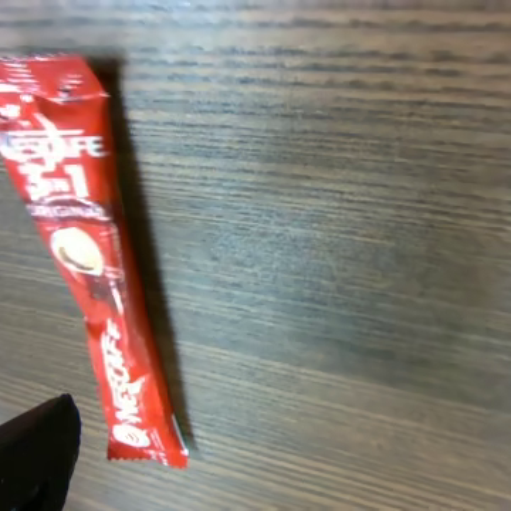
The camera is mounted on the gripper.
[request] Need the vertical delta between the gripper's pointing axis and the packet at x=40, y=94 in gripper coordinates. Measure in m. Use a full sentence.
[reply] To bring the jaws onto the packet vertically in the wrist view, the gripper should travel 0.061 meters up.
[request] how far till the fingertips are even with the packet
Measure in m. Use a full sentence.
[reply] The gripper's remaining advance to be level with the packet is 0.041 meters.
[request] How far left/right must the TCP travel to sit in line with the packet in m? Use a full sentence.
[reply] The sideways correction needed to align the end effector with the packet is 0.061 meters left.
